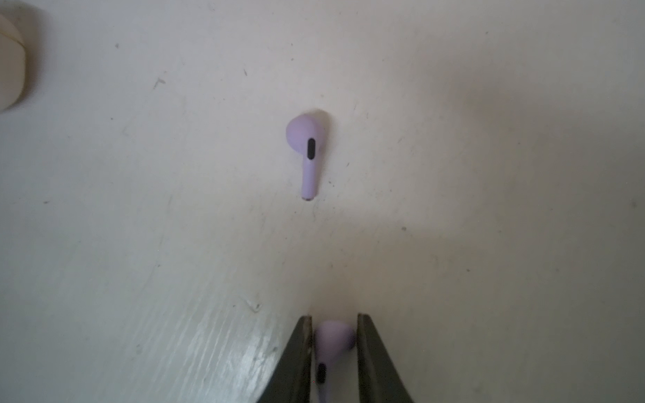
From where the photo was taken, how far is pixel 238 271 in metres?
0.103

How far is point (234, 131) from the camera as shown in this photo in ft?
0.349

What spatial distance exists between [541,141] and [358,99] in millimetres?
83

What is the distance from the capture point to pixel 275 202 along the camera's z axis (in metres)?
0.103

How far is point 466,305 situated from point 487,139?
6.8 cm

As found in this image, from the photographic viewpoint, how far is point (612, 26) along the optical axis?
0.100 m

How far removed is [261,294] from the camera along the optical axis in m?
0.102

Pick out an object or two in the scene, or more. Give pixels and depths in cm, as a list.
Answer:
- tabletop (499, 174): 9.9 cm

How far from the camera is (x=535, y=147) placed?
0.098 meters

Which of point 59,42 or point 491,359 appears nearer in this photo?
point 491,359

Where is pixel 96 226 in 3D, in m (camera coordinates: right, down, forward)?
(-0.097, 0.010, 0.107)

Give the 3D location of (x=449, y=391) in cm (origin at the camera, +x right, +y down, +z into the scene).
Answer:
(5.2, 7.3, 9.5)

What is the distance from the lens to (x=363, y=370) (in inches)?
3.12

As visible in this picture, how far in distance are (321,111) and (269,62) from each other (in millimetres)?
33

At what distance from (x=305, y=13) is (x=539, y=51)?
110 mm

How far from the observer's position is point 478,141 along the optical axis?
10.0 centimetres
